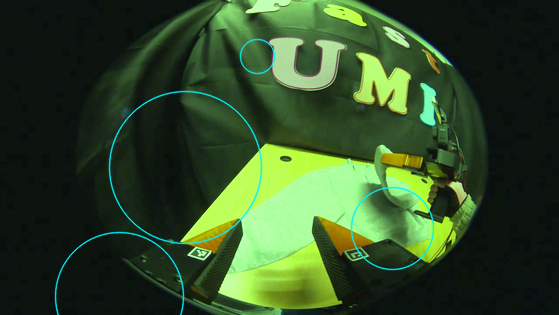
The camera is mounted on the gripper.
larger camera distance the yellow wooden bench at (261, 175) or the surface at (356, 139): the surface at (356, 139)
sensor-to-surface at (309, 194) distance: 40.3 cm
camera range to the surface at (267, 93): 56.5 cm
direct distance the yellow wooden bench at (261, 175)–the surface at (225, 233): 38.9 cm
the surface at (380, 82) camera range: 40.6 cm
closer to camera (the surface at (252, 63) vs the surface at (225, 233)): the surface at (225, 233)
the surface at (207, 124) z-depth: 59.0 cm
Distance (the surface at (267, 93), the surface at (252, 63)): 19.0 cm
